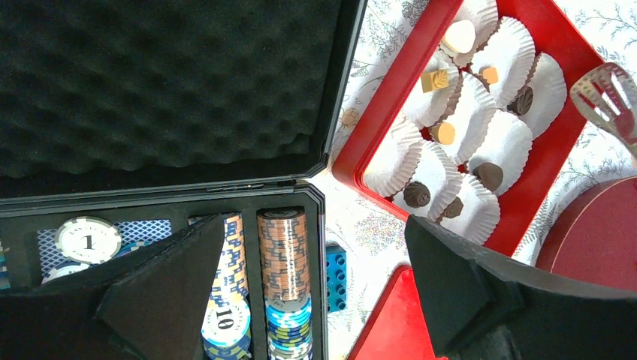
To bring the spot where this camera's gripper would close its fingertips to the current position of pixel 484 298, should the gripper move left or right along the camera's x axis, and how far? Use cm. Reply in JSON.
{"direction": "right", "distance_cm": 4.4}

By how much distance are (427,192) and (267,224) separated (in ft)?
0.612

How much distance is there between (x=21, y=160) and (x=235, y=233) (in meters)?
0.142

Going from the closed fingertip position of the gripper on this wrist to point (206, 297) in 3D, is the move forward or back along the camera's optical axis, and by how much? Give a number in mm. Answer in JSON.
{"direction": "back", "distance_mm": 22}

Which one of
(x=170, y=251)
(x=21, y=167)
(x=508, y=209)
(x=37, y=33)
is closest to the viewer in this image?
(x=170, y=251)

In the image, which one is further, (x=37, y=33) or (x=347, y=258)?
(x=347, y=258)

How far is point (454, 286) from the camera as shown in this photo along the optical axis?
9.9 cm

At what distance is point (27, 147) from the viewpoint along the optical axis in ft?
0.655

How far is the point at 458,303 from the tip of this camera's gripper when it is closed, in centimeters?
7.1

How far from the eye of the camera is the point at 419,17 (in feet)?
1.085

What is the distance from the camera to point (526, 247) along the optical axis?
16.76 inches

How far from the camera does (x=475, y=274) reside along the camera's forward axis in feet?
0.281

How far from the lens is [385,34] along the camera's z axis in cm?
32.3

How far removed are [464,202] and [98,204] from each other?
357 mm

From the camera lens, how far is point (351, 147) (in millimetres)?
311

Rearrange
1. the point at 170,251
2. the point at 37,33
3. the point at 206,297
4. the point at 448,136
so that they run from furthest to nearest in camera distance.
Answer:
the point at 448,136
the point at 37,33
the point at 206,297
the point at 170,251

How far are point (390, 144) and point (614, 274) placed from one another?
442 millimetres

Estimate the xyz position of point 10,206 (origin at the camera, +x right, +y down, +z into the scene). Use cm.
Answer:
(-19.9, 1.5, 20.5)

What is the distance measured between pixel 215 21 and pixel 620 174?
571mm

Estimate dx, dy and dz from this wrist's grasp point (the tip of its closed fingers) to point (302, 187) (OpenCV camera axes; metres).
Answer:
(-0.012, -0.016, 0.116)

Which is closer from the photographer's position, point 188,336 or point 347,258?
point 188,336

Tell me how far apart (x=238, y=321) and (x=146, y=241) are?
0.096m

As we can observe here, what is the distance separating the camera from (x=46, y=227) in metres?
0.216

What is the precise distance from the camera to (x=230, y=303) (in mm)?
243

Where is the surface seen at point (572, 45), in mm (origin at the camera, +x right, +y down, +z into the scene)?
(262, -143, 331)

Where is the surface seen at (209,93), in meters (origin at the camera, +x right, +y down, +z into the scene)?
(-0.071, -0.058, 0.206)

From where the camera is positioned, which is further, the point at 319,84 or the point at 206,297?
the point at 319,84
